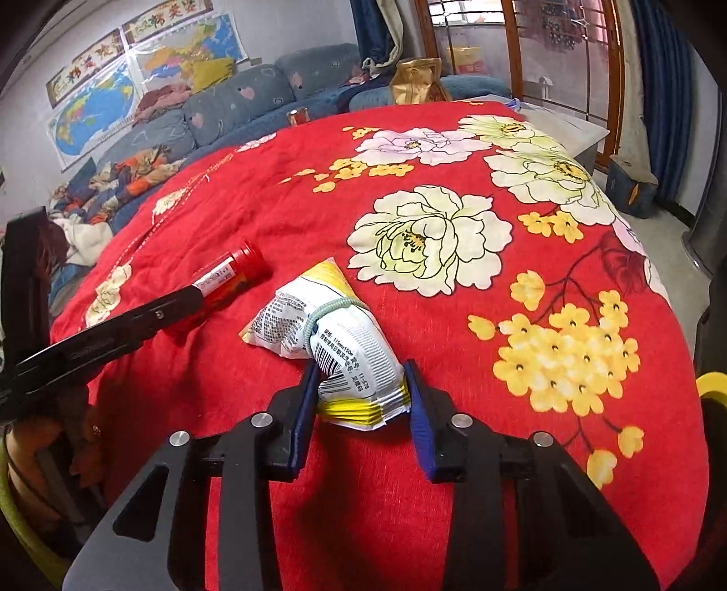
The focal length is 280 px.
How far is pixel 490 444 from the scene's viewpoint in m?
0.064

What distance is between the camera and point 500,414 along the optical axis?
9.9 cm

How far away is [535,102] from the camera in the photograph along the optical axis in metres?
1.442

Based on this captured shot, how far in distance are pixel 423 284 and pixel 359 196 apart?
0.368ft

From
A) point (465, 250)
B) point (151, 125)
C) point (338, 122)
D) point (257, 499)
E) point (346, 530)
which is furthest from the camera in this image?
point (151, 125)

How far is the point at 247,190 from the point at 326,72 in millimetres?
2674

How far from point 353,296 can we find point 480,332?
0.215 feet

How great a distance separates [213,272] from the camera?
0.587 ft

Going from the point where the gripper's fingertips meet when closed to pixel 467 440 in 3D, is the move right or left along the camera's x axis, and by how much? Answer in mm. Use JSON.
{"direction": "right", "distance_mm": 29}

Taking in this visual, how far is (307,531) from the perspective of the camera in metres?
0.083

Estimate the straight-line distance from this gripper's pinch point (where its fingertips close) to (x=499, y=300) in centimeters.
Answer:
8.2

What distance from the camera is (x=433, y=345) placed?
131mm

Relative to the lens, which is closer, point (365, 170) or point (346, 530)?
point (346, 530)

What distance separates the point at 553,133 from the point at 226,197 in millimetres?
1011

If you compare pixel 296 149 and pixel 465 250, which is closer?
pixel 465 250

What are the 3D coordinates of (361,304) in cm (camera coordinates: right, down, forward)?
(0.0, 0.2, 11.5)

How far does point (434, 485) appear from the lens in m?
0.088

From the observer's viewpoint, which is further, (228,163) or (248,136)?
(248,136)

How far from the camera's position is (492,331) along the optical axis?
0.128m

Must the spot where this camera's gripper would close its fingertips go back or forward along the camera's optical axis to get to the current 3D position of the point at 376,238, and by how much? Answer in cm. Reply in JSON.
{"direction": "forward", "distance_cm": 6.4}

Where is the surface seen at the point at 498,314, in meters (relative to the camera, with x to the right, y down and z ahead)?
(0.071, 0.009, 0.133)

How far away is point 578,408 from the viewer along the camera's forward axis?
0.290ft

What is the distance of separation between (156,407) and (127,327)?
0.065 metres

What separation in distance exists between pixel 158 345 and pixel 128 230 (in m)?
0.448

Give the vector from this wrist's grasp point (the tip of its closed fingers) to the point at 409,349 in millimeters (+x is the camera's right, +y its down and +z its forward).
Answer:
(22, -12, 3)

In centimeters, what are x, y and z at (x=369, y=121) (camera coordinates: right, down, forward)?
(1.4, -30.7, 41.4)

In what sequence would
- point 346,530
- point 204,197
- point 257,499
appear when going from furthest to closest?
point 204,197
point 346,530
point 257,499
